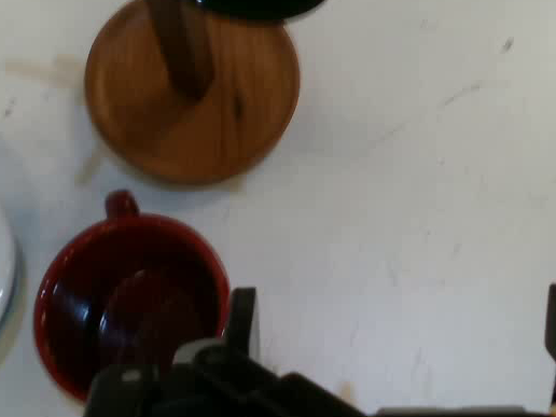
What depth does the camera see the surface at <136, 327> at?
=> The surface at <136, 327> lies at roughly 41.1 cm from the camera.
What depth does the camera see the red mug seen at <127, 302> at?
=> The red mug seen at <127, 302> lies at roughly 41.5 cm from the camera.
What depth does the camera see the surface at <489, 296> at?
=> The surface at <489, 296> lies at roughly 41.5 cm from the camera.
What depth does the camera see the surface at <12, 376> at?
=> The surface at <12, 376> lies at roughly 41.0 cm from the camera.
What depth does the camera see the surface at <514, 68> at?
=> The surface at <514, 68> lies at roughly 45.8 cm from the camera.
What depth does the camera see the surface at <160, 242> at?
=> The surface at <160, 242> lies at roughly 37.4 cm from the camera.
